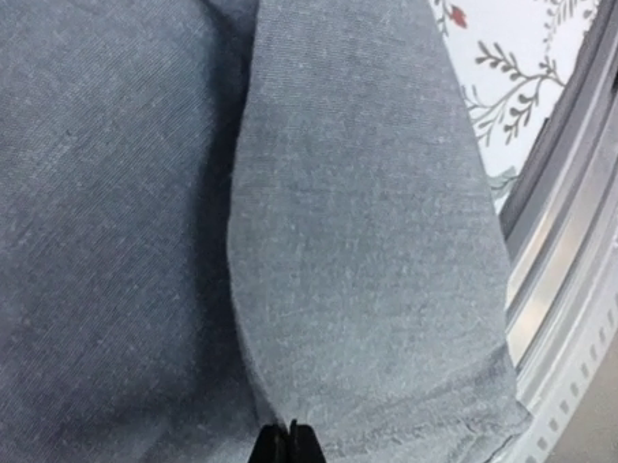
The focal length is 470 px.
<question>Point (381, 361) — depth?
a: 5.0 in b: 2.4 in c: 1.1 in</question>
<answer>a: 5.0 in</answer>
<question>Depth reading at point (502, 183)?
a: 5.9 in b: 11.0 in c: 1.7 in d: 3.1 in</question>
<answer>a: 5.9 in</answer>
<question>At what distance from the camera does point (212, 452) appear?
a: 1.9 in b: 2.8 in c: 4.2 in</question>
<answer>c: 4.2 in</answer>
<question>For this image, determine the depth of point (363, 353).
a: 9.9 in b: 4.9 in</question>
<answer>b: 4.9 in</answer>
<question>Tell me how far into the scene point (218, 269) sits, measured from the camera.
a: 3.9 in b: 12.6 in c: 8.5 in d: 5.8 in</question>
<answer>a: 3.9 in</answer>
